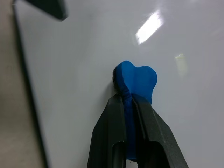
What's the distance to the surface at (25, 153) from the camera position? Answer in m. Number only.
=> 0.109
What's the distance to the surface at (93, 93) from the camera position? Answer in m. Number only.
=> 0.115
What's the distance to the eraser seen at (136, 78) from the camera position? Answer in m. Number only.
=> 0.105
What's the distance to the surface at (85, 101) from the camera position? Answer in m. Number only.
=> 0.114
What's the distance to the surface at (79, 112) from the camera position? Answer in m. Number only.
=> 0.113
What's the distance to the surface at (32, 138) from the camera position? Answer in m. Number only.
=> 0.118
